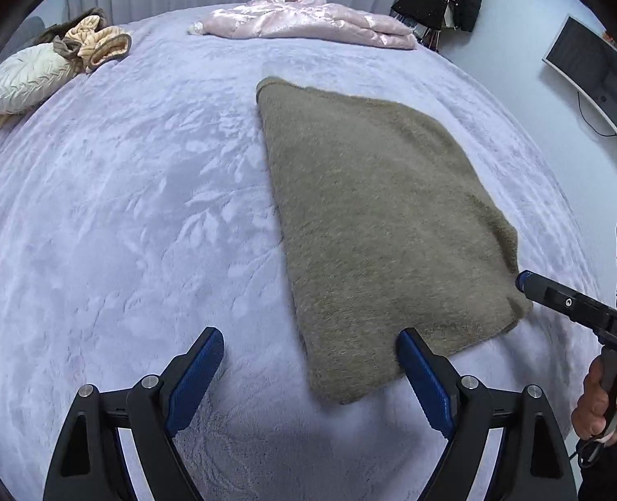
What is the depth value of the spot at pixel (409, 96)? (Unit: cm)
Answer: Roughly 33.8 centimetres
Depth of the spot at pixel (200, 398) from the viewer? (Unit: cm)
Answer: Roughly 7.9 centimetres
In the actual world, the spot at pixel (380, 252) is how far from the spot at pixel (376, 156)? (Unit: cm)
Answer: Roughly 7.3 centimetres
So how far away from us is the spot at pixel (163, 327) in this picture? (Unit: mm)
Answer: Roughly 131 millimetres
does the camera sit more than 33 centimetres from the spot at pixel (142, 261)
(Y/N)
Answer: N
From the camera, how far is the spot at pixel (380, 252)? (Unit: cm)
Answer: Roughly 13.0 centimetres
